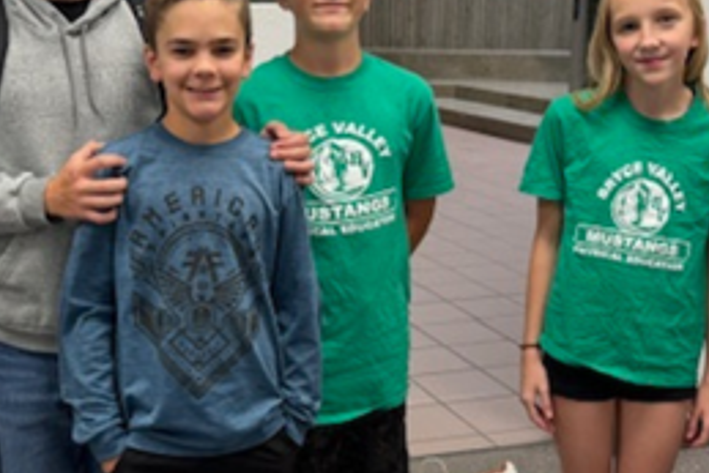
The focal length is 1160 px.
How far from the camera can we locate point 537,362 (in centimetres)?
205

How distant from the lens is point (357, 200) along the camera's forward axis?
6.02 feet

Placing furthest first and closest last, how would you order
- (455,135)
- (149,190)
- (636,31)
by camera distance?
1. (455,135)
2. (636,31)
3. (149,190)

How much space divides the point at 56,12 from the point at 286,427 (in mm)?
680

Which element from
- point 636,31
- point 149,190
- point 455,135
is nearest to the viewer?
point 149,190

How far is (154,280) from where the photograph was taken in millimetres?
1586

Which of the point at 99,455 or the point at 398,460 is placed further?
the point at 398,460

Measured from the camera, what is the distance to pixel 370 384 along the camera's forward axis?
1.89 meters

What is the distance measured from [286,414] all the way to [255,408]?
73 mm

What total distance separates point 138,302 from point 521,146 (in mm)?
7601

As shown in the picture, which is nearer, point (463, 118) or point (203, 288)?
point (203, 288)

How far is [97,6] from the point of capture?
65.1 inches

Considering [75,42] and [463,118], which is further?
[463,118]

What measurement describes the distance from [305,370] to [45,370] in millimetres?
385

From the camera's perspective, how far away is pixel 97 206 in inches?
60.2

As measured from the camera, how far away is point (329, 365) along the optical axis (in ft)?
6.12

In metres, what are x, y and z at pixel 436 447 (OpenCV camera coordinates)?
(0.24, 0.63, 3.45)

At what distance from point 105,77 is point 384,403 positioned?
0.70 meters

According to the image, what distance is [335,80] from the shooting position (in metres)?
1.84

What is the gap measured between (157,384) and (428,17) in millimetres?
10064

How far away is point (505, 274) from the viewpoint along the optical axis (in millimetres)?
5428

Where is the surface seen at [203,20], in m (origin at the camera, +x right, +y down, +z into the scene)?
(-0.20, -0.29, 1.55)

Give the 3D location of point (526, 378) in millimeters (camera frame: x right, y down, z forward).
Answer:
(301, 250, 2055)
